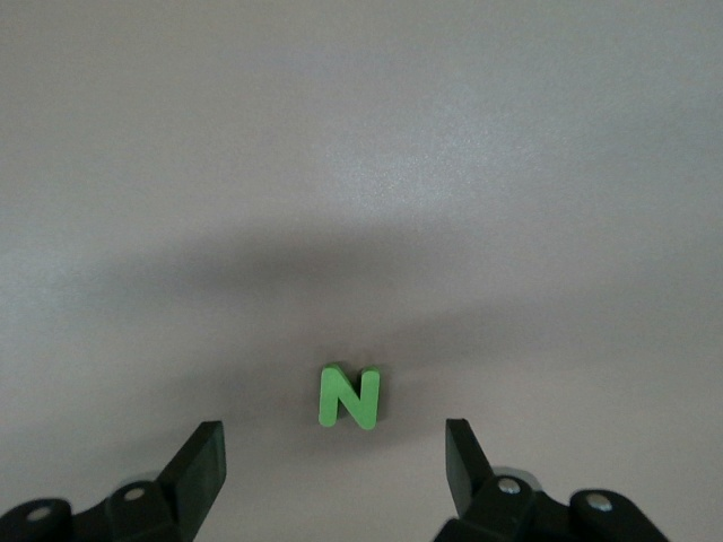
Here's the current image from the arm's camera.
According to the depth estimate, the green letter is 223mm from the camera.
